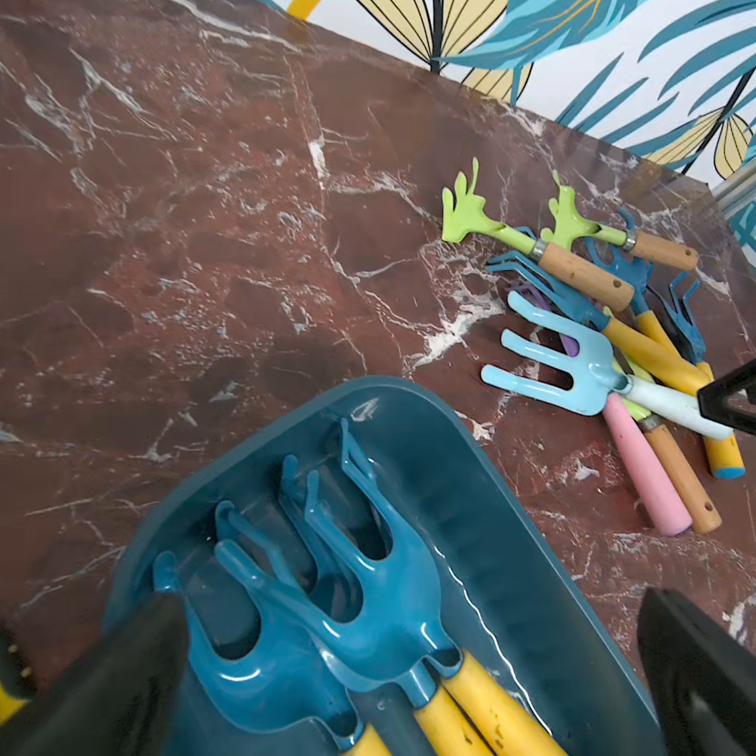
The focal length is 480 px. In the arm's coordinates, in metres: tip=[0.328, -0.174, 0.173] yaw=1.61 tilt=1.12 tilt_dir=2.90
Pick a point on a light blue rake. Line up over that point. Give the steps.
Light blue rake: pixel (572, 371)
Spot straight below the gripper: (237, 645)
Offset right in the image ~ 0.211 m
Offset up in the image ~ 0.170 m
Image right, in the arm's axes = (cos(yaw), sin(yaw)) = (cos(1.61), sin(1.61)) = (-0.039, 0.999)
Image up, in the arm's axes = (-sin(yaw), cos(yaw)) = (-0.999, -0.039)
Move = offset right * image right + offset up * image up = 0.211 * (-0.039, 0.999) + 0.170 * (-0.999, -0.039) = (-0.178, 0.204) m
Goal = tip + move = (0.328, -0.174) + (-0.178, 0.204) = (0.150, 0.030) m
Length of the move = sqrt((-0.178)**2 + 0.204**2) = 0.271 m
Already lined up (within 0.02 m)? 0.271 >= 0.02, so no
